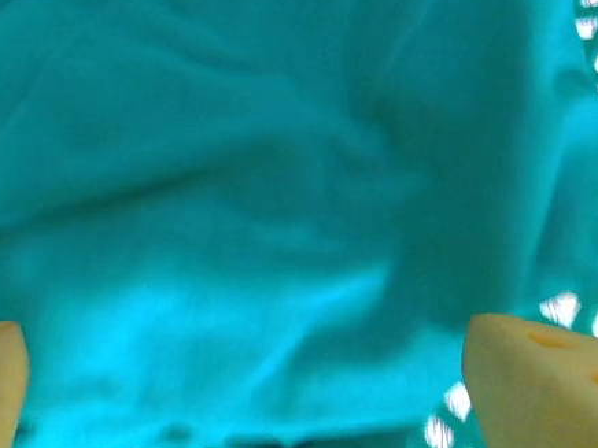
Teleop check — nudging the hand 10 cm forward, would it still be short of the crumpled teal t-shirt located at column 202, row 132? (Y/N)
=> N
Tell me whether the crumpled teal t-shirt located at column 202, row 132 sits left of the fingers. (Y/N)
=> Y
